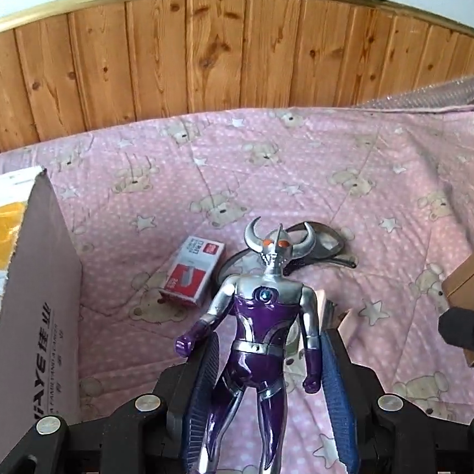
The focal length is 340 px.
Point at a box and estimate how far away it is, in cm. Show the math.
Location: (198, 257)
Opposite edges: (173, 260), (211, 277)
Apparent size = √((211 - 173)² + (277 - 260)²) = 42 px
Actual size ≈ 3.8 cm
Depth = focal length · actual size / apparent size = 340 · 3.8 / 42 = 30.8 cm
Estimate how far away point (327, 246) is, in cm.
34.6
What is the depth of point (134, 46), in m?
0.423
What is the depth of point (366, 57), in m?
0.538
